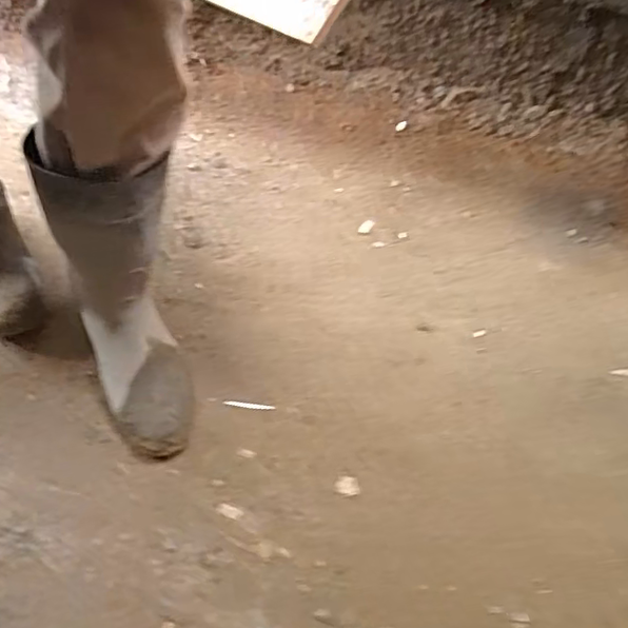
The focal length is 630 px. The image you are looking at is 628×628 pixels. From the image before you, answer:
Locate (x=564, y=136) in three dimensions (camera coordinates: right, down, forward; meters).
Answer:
(0.426, -0.306, 1.134)

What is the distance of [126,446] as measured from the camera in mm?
746

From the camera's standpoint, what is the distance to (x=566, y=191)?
1.089 meters

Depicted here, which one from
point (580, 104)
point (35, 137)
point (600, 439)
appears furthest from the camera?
point (580, 104)

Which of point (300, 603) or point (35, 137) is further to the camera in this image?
point (300, 603)

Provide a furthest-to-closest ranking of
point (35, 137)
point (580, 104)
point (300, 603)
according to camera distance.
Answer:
point (580, 104)
point (300, 603)
point (35, 137)

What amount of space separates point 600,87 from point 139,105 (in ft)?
2.843

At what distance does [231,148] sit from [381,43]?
1.078 ft

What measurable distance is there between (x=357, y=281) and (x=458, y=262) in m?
0.161

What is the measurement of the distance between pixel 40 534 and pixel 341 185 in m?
0.674

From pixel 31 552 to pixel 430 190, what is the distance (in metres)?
0.779

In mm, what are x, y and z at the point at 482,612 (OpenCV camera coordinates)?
(175, 315, 688)

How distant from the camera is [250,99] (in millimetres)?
1160

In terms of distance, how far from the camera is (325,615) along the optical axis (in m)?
0.667

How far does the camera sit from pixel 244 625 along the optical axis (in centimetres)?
65.3

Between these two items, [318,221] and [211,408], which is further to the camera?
[318,221]

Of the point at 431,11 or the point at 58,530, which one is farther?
the point at 431,11

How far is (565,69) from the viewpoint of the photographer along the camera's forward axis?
1069mm

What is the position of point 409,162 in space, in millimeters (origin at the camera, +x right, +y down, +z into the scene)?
(155, -252, 1069)

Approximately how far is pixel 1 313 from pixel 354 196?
564 mm

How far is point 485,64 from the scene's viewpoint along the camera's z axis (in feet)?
3.618

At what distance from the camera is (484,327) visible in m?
0.890

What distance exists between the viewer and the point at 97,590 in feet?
2.176
